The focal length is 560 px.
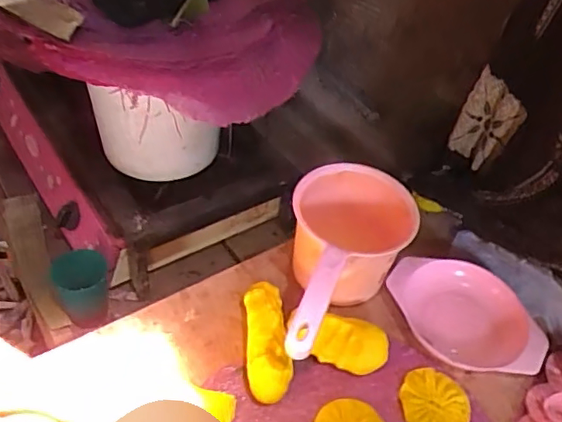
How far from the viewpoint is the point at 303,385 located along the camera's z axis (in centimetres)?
59.8

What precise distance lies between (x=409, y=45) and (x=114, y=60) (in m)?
0.61

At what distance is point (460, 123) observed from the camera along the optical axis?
81.7 centimetres

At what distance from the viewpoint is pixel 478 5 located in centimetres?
88.1

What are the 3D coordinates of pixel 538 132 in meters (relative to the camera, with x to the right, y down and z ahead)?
(0.342, -0.104, 0.741)

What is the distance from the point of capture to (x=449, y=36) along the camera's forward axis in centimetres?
96.9

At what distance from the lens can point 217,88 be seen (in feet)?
2.17

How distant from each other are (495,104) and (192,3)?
42.8 cm

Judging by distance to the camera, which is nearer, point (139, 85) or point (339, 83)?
point (139, 85)

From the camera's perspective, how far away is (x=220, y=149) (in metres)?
0.93

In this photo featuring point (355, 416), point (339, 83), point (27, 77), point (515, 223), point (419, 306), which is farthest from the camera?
point (339, 83)

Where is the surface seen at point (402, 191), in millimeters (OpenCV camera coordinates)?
(142, -22, 650)

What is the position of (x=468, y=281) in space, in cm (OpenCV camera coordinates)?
(23.5, 8.8, 70.0)

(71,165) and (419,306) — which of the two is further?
(71,165)

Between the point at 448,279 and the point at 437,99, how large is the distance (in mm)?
462

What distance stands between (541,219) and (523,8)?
29.4 centimetres

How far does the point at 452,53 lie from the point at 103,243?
0.68 m

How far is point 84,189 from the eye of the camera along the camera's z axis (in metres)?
0.93

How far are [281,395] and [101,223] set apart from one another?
454mm

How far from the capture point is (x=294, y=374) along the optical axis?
60.3cm

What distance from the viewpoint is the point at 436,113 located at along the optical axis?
105.8 cm

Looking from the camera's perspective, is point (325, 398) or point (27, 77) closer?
point (325, 398)

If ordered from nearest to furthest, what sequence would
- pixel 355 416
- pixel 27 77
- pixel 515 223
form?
1. pixel 355 416
2. pixel 515 223
3. pixel 27 77
